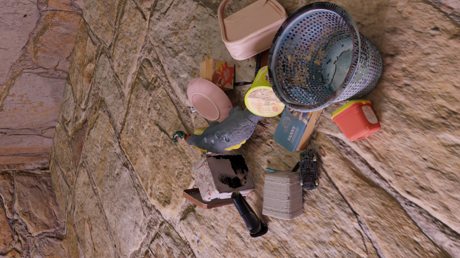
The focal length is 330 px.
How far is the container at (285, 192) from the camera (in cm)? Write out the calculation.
Edges: (283, 171), (283, 219)
Real span ~ 13.4 cm
Apparent span = 219 - 171 = 48 px
Depth = focal length * real span / apparent span = 330 * 13.4 / 48 = 92.1 cm
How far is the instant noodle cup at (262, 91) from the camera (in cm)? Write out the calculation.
Edges: (259, 69), (279, 114)
Real span ~ 13.9 cm
Apparent span = sqrt((279 - 259)**2 + (114 - 69)**2) = 49 px
Depth = focal length * real span / apparent span = 330 * 13.9 / 49 = 93.6 cm
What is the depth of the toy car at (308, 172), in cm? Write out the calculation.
Edges: (306, 150), (310, 190)
Real span ~ 10.8 cm
Apparent span = sqrt((310 - 306)**2 + (190 - 150)**2) = 40 px
Depth = focal length * real span / apparent span = 330 * 10.8 / 40 = 89.1 cm
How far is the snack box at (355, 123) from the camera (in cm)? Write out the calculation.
Edges: (333, 121), (370, 101)
Real span ~ 9.6 cm
Apparent span = sqrt((370 - 333)**2 + (121 - 101)**2) = 42 px
Depth = focal length * real span / apparent span = 330 * 9.6 / 42 = 75.4 cm
